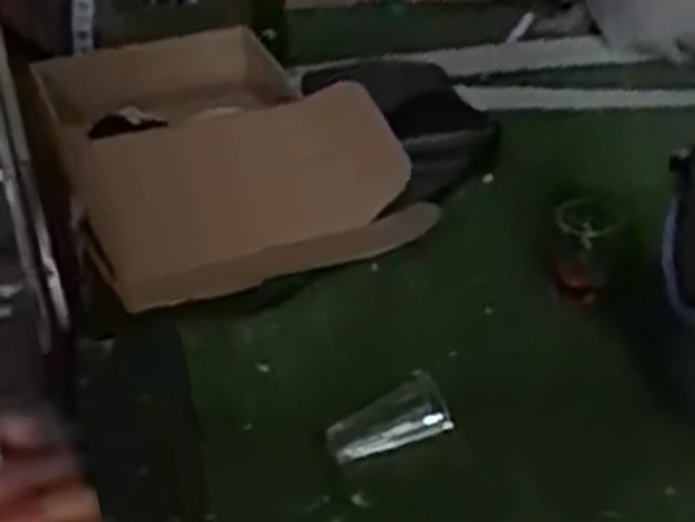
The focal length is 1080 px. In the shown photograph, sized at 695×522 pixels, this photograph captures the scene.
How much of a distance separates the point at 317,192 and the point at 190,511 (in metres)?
0.63

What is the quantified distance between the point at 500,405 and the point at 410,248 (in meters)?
0.27

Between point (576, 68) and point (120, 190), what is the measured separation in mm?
632

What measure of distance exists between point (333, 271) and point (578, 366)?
0.31m

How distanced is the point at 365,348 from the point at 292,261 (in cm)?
16.3

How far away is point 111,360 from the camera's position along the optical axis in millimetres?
902

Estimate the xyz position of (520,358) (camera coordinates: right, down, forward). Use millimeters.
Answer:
(130, 73, 803)

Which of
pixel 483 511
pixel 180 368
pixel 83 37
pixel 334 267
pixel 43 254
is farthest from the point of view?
pixel 43 254

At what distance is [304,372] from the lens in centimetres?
88.7

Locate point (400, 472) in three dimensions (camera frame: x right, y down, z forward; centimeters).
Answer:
(3.8, 15.2, 77.2)

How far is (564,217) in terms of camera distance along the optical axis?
93.6cm

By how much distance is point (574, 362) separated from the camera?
2.553ft

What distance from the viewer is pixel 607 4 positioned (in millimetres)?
1416

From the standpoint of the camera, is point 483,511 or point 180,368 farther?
point 180,368

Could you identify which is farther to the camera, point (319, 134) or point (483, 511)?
point (319, 134)

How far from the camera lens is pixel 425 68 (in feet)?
4.49

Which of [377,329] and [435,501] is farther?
[377,329]

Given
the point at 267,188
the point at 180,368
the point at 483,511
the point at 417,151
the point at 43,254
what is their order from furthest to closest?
the point at 43,254
the point at 267,188
the point at 417,151
the point at 180,368
the point at 483,511

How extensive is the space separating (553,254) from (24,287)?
5.269 feet

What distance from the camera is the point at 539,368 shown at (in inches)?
30.95

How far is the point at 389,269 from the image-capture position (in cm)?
100.4

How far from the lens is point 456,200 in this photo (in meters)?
1.06

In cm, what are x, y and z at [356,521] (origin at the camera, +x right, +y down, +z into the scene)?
(0.6, 18.1, 75.4)
